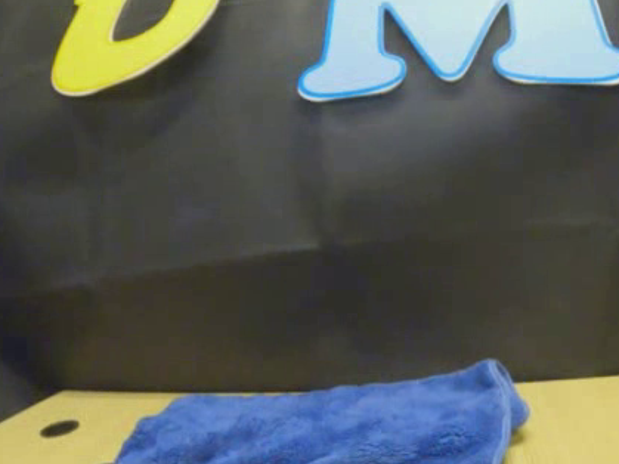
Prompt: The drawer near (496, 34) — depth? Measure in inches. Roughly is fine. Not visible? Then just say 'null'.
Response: null

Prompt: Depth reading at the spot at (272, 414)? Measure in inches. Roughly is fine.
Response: 16 inches

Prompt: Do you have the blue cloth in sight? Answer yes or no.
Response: yes

